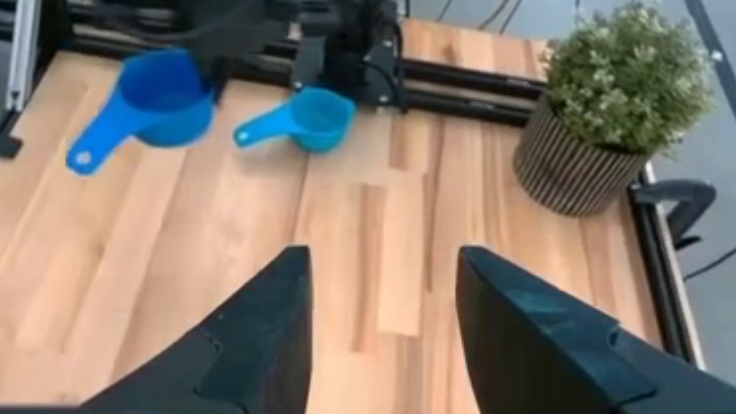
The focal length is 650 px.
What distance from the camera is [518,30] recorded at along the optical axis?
2.492 meters

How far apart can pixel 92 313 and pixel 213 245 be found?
132mm

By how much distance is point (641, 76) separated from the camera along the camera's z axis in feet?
2.036

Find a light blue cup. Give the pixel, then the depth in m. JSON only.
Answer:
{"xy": [311, 122], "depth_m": 0.740}

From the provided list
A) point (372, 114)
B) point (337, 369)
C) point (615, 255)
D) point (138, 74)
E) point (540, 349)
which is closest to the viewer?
point (540, 349)

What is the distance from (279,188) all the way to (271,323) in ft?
2.127

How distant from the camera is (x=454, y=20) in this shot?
2.406 metres

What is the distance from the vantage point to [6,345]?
563 millimetres

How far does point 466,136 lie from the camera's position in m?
0.816

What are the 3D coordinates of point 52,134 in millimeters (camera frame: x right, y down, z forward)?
(-356, -82, 703)

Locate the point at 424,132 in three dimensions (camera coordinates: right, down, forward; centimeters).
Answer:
(7.0, -9.4, 80.6)

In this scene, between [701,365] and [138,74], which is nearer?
[138,74]

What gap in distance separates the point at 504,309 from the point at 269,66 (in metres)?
0.750

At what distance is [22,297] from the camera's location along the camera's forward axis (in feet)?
1.936

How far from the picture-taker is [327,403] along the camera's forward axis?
1.929ft

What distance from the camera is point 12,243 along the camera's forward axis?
619 millimetres

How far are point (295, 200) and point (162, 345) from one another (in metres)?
0.211
